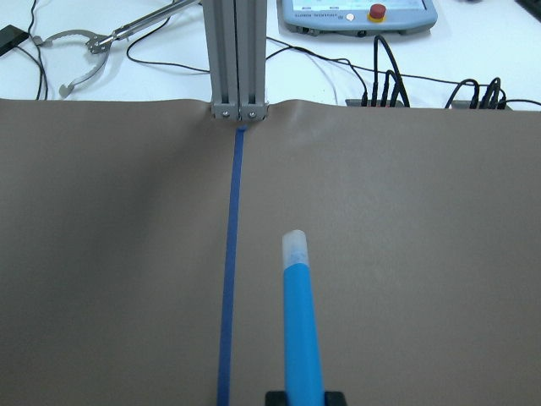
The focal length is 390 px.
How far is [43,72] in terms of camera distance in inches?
26.99

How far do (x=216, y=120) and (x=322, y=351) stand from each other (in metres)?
0.288

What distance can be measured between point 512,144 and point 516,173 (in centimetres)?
5.0

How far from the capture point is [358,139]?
1.535ft

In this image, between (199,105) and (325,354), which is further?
(199,105)

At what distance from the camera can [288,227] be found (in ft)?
1.274

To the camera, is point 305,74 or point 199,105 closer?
point 199,105

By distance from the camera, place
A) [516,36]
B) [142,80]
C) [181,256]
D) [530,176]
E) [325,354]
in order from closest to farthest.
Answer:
[325,354]
[181,256]
[530,176]
[142,80]
[516,36]

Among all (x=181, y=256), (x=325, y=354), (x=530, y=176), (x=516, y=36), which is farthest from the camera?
(x=516, y=36)

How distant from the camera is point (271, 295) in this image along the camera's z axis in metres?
0.344

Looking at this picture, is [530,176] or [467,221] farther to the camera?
[530,176]

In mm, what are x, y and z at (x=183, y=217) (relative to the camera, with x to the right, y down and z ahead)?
(-88, 16, 390)

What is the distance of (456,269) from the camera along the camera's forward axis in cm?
36.9

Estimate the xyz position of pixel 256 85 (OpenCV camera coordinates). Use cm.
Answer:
(-1.5, -12.3, 41.3)

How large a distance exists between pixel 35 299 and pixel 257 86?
291 mm

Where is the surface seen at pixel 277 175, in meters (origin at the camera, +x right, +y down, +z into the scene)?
(0.008, -0.029, 0.428)

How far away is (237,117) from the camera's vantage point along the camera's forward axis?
0.452 meters

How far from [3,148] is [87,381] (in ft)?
0.947

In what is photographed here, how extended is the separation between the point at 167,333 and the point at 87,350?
0.206 feet

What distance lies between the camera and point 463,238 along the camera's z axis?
391 mm

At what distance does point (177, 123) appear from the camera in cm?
46.3

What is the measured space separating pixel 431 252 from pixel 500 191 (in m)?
0.126

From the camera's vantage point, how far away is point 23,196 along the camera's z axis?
0.397 metres
